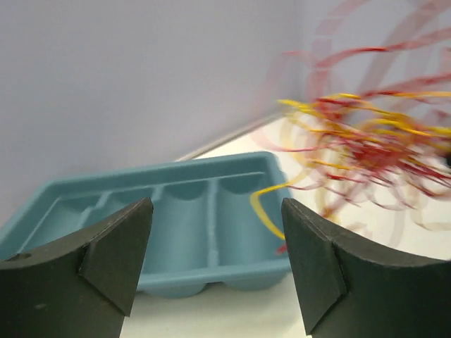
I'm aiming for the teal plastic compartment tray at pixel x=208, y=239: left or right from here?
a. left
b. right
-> a
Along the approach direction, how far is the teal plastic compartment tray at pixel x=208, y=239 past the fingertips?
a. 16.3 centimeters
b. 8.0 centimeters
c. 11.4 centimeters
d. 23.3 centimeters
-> c
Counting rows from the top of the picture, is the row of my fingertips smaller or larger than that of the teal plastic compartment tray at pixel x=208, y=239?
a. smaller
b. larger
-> a
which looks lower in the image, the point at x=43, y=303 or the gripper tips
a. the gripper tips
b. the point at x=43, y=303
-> b
